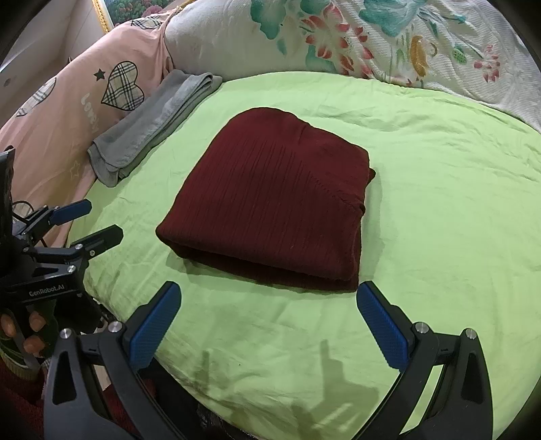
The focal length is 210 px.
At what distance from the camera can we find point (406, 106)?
0.320 meters

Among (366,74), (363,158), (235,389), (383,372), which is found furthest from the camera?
(366,74)

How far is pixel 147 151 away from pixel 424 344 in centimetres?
63.4

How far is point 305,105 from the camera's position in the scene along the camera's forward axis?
1.297 feet

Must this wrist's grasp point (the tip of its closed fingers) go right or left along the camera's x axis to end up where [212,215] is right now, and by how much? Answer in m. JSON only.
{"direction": "left", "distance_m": 0.058}

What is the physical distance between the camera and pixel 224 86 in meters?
0.559

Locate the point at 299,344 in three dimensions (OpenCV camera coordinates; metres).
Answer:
(0.029, 0.114, 0.171)

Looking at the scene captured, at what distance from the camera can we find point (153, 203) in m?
0.344

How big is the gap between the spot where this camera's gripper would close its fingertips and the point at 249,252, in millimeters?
67

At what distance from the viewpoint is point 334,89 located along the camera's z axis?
1.320 ft

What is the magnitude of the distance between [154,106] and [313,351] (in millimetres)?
781

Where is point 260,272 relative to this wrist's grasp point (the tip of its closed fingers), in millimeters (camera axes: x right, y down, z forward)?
(-9, 16, 89)

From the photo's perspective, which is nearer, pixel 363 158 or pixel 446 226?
pixel 446 226

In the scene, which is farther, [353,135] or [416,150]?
[353,135]

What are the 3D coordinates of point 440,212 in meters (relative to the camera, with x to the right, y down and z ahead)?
(0.211, -0.013, 0.191)

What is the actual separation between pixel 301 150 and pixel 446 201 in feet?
0.681

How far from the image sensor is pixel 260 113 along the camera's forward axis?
0.304 meters

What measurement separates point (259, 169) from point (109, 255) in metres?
0.315

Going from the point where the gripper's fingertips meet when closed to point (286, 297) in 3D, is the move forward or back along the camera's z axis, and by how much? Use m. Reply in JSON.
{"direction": "forward", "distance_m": 0.073}

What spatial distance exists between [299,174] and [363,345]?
184 mm

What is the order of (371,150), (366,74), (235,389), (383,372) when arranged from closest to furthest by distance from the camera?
(383,372), (235,389), (371,150), (366,74)

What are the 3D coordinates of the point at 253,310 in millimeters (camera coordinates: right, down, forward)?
(-15, 91, 202)

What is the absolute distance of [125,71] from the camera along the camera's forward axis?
1.439ft

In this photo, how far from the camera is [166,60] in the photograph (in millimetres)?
547

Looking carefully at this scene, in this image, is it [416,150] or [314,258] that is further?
[416,150]

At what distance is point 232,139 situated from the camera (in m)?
0.258

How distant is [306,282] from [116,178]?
52.5cm
